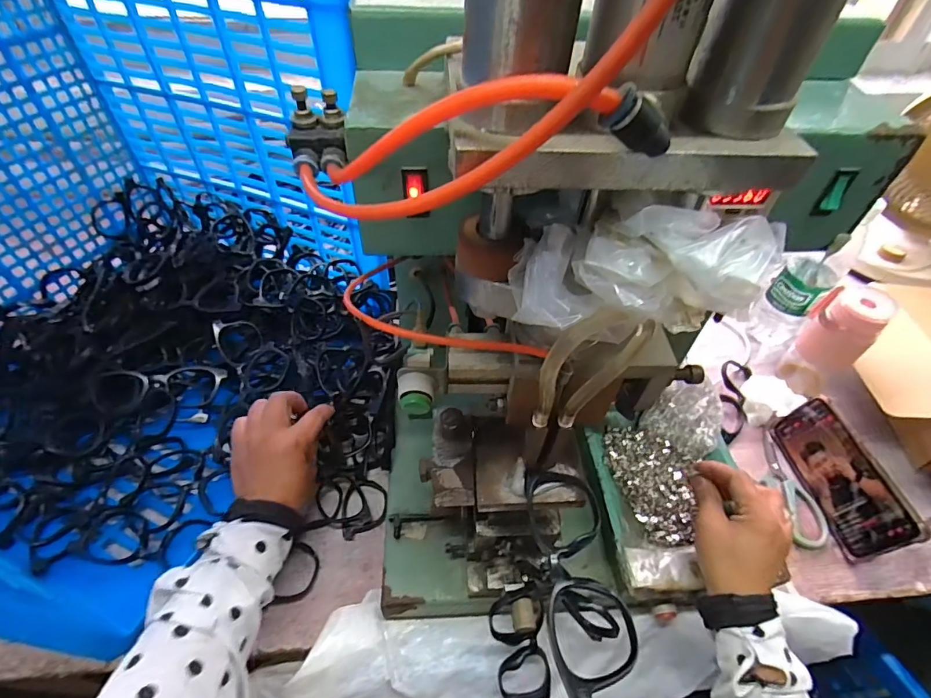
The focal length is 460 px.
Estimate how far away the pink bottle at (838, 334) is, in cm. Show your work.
Edge pixels: (873, 288), (813, 368)
Real size ~ 12.8 cm
Apparent size = sqrt((873 - 813)**2 + (368 - 288)**2) = 100 px
Depth = focal length * real size / apparent size = 460 * 12.8 / 100 = 58.9 cm
